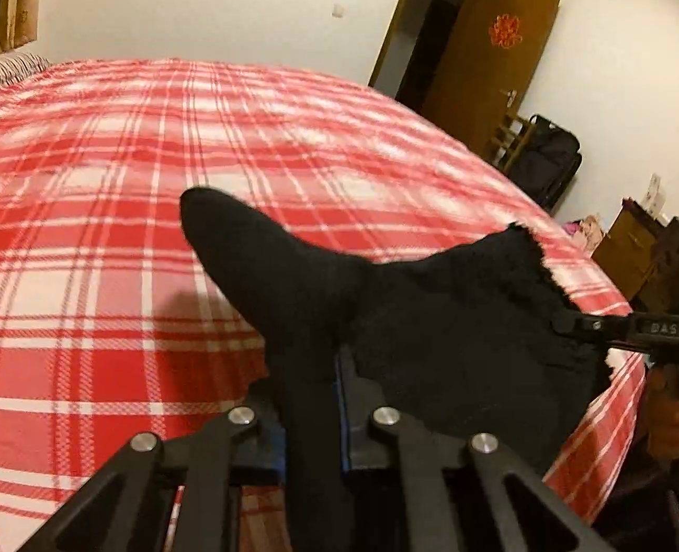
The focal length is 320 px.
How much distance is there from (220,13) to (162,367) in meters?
2.187

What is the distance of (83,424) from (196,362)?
7.6cm

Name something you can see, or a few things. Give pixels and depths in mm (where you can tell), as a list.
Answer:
- pants (403, 325)
- brown door (491, 53): 2108 mm
- bedspread (63, 283): 161 mm

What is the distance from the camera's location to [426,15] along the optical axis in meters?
2.931

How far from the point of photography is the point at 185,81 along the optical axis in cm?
63.5

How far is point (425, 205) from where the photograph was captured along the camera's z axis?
0.443m

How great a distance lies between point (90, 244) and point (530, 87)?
118.41 inches

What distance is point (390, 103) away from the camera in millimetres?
1127

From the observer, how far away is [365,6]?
5.880 feet

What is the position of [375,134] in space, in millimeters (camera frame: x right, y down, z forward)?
(82, -303, 653)

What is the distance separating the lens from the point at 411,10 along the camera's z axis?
2.872 metres

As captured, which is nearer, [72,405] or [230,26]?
[72,405]

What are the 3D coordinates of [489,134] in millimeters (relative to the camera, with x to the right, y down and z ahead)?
(1282, -1172, 2340)

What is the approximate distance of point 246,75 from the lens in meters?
0.876

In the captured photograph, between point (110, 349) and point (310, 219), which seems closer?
point (110, 349)

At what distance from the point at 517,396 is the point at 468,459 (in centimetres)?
11.8

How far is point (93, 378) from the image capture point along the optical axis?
0.130 metres
